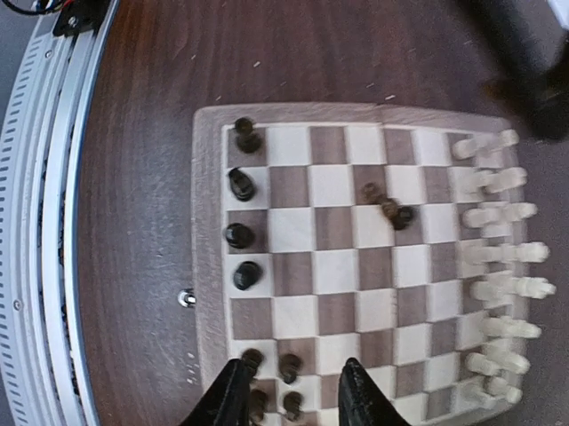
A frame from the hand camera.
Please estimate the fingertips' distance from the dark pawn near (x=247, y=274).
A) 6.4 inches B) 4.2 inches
B
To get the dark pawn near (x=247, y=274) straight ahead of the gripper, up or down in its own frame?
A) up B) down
B
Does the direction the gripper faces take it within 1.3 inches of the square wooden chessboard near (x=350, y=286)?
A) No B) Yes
A
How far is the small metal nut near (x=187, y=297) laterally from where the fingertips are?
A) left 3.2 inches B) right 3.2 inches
A
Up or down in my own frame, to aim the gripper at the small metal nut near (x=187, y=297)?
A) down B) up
A
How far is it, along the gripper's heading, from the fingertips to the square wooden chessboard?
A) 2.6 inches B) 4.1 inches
B
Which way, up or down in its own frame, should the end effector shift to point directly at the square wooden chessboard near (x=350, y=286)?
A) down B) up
A
